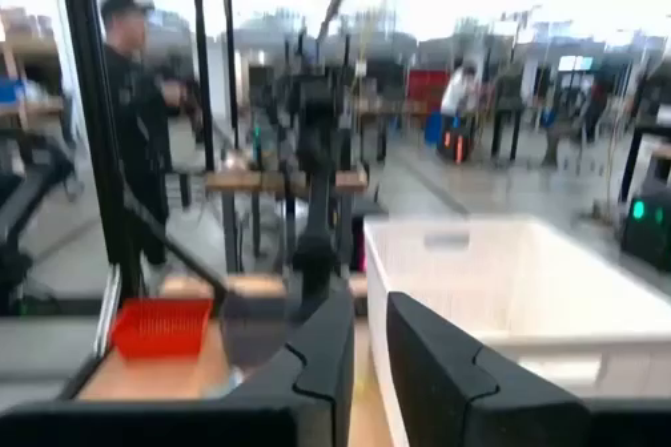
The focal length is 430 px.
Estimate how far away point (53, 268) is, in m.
2.803
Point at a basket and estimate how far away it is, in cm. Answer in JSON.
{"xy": [171, 334], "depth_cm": 68.0}
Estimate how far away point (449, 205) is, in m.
4.118
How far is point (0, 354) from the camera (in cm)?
214.0
